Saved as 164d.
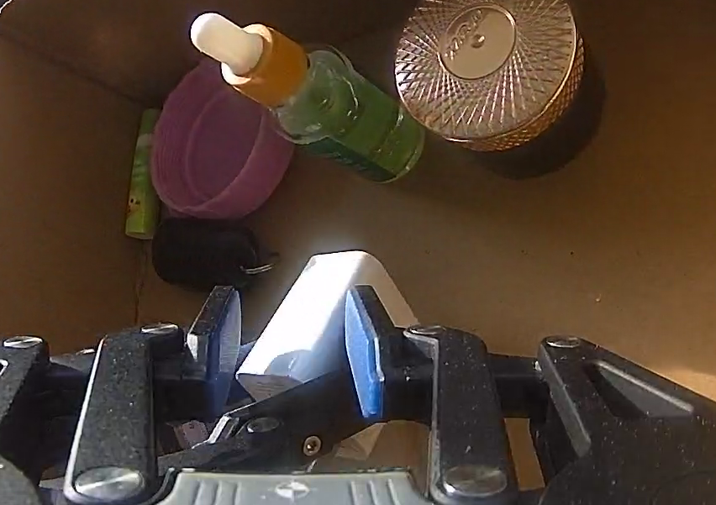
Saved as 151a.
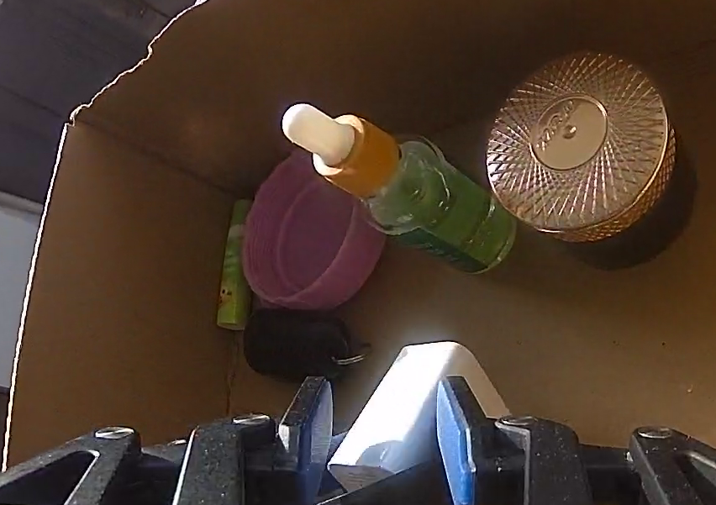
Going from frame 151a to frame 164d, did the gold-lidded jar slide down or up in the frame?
up

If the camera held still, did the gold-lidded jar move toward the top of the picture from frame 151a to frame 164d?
yes

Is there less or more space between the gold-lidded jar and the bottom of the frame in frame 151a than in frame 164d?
less

